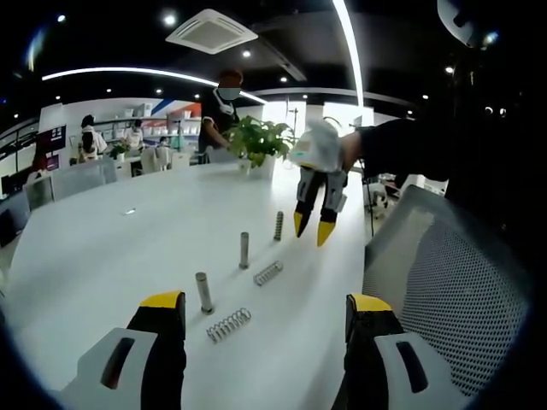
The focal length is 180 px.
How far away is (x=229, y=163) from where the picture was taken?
59.35 inches

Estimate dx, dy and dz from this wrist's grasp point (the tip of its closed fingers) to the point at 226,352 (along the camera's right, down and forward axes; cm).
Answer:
(-4.8, 8.1, 2.0)

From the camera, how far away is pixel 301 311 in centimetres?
19.8

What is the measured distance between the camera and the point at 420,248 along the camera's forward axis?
0.196m

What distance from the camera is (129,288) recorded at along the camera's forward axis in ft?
0.592

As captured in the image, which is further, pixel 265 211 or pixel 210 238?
pixel 265 211

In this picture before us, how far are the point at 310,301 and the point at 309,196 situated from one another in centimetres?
17.8

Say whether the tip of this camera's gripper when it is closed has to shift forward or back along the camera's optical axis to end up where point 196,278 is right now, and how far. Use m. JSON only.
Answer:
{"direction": "forward", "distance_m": 0.045}

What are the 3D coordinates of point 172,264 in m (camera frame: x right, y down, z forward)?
(-0.160, 0.085, 0.251)

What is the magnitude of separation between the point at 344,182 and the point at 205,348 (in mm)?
295

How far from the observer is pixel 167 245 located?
0.297m

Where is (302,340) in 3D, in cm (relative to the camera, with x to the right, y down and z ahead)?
(3.3, 13.9, 15.7)

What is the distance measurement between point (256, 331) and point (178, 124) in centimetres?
458.8

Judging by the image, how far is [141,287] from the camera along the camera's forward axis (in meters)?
0.189

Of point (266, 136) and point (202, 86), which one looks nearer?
point (266, 136)

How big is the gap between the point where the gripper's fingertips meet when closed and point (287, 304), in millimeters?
110

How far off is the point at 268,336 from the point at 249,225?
274 mm

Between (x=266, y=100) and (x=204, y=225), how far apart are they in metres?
5.708

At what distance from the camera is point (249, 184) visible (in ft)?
2.676

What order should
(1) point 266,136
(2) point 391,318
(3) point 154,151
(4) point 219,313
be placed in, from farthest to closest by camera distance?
1. (3) point 154,151
2. (1) point 266,136
3. (4) point 219,313
4. (2) point 391,318

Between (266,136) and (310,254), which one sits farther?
(266,136)

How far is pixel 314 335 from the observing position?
163mm

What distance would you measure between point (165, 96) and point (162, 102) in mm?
150

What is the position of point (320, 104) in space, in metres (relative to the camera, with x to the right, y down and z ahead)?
(1.382, -3.000, 4.301)

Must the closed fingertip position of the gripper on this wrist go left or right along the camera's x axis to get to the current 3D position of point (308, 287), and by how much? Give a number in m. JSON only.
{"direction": "right", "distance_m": 0.049}

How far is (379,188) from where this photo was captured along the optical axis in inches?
118.00

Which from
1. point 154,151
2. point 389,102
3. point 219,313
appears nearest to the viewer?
point 219,313
